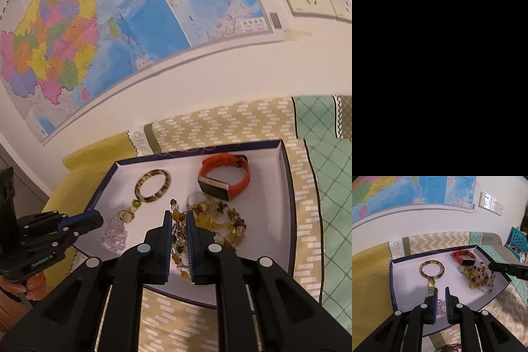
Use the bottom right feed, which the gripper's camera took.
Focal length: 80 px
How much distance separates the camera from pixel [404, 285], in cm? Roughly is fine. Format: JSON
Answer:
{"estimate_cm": 17}
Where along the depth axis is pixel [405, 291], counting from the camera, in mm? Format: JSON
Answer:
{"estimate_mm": 165}
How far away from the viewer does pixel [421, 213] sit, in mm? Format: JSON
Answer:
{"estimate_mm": 236}
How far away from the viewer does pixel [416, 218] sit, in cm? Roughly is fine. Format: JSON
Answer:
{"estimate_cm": 24}
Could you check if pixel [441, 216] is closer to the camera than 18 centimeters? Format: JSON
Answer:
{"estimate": false}
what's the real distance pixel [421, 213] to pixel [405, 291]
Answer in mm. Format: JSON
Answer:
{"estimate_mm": 240}
